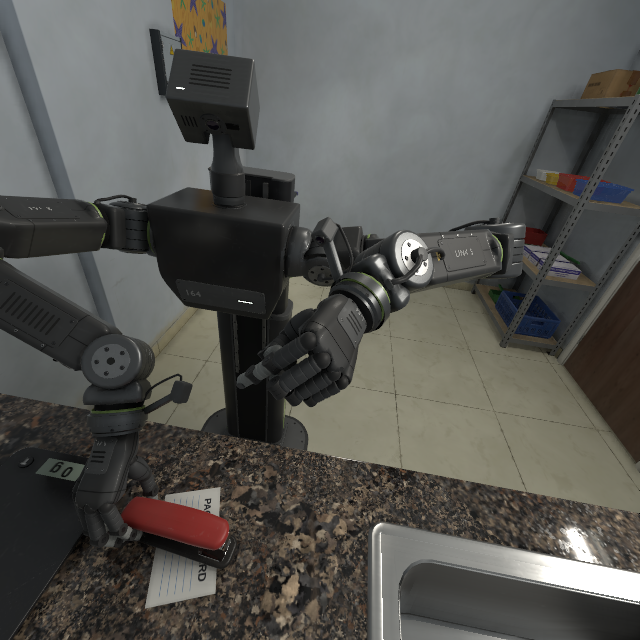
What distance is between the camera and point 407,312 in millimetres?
2729

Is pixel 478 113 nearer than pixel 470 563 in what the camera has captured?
No

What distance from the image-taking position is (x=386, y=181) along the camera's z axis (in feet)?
9.051

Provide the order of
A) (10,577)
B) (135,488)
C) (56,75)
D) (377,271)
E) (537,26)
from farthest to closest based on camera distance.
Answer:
(537,26)
(56,75)
(135,488)
(10,577)
(377,271)

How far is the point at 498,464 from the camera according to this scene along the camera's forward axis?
1.599 m

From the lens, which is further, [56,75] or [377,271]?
[56,75]

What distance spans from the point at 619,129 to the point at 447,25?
4.406 ft

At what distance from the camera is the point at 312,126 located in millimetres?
2606

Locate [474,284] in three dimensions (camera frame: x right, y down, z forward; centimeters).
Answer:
(152.5, -35.0, 312.7)

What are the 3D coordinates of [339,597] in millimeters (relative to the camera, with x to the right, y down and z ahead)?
(24, 338, 386)

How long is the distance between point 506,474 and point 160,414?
1761mm

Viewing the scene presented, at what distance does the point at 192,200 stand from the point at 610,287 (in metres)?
2.512

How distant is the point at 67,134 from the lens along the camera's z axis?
1152 mm

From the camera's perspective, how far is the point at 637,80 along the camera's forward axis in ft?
6.034

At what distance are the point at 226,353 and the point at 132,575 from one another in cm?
68.1

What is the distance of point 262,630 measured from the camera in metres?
0.355

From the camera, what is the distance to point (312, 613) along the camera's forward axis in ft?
1.219

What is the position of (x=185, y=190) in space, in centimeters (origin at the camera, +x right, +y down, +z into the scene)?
(-29.5, -28.4, 69.4)

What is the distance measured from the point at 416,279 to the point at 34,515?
55.7cm

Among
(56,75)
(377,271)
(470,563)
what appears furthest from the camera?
(56,75)

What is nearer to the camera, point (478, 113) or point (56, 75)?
point (56, 75)

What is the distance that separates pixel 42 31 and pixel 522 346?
3.097m

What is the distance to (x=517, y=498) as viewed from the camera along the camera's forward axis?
1.684 ft
